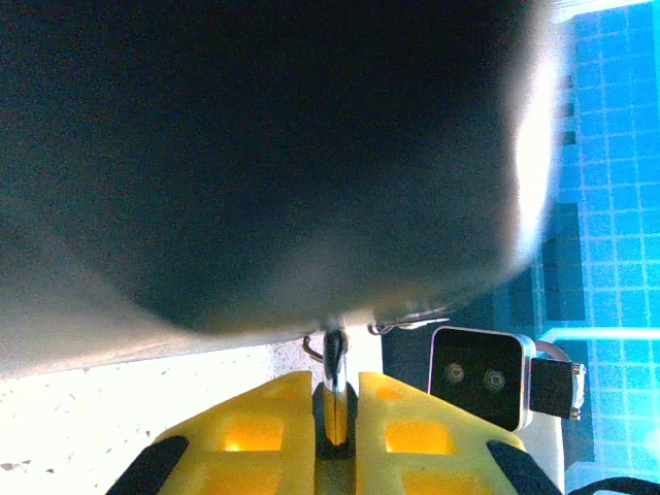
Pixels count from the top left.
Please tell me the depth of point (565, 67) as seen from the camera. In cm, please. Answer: Close to 60.8 cm.
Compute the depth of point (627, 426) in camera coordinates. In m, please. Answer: The depth is 0.560 m.
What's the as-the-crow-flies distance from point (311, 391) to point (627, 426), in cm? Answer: My estimate is 67.9 cm.
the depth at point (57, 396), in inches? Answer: Depth: 3.9 in.
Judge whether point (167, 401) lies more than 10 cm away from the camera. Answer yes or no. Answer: yes
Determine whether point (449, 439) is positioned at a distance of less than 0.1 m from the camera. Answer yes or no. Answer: yes
